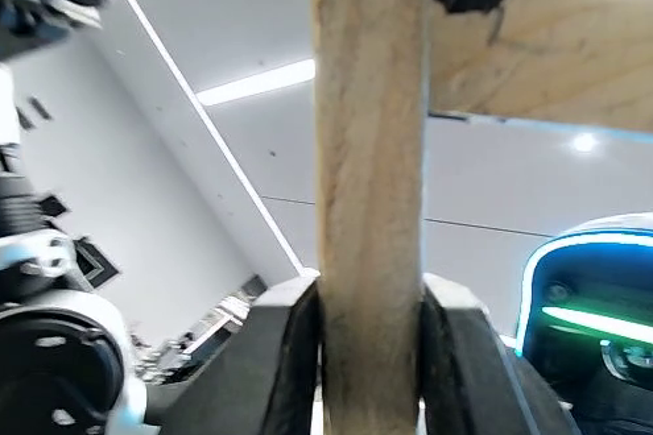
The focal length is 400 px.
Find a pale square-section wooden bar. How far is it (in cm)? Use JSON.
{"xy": [368, 100], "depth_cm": 7.6}
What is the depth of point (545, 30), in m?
0.079
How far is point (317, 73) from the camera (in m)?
0.077
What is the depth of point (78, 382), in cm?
20.2
